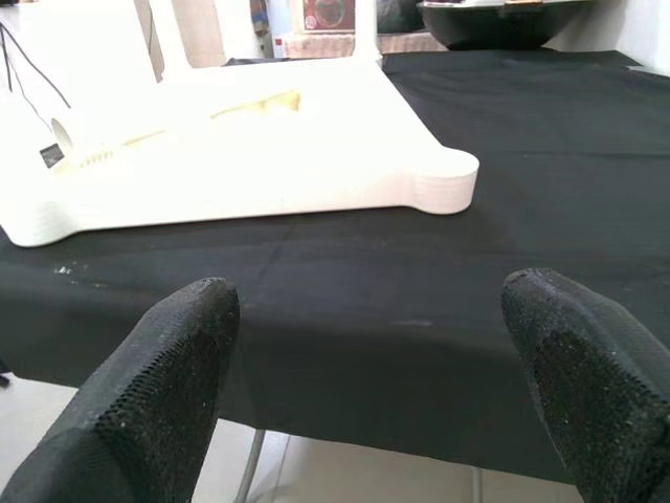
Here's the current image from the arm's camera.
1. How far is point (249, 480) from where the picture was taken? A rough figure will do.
83cm.
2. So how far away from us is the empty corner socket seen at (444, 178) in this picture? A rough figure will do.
30cm.
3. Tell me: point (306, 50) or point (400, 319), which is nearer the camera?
Point (400, 319).
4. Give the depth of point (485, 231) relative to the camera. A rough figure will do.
29cm.
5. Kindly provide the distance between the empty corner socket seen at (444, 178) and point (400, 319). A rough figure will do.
12cm.
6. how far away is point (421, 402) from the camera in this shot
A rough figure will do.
23cm.
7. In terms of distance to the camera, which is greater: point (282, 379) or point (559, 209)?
Point (559, 209).
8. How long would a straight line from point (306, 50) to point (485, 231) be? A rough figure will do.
111cm.
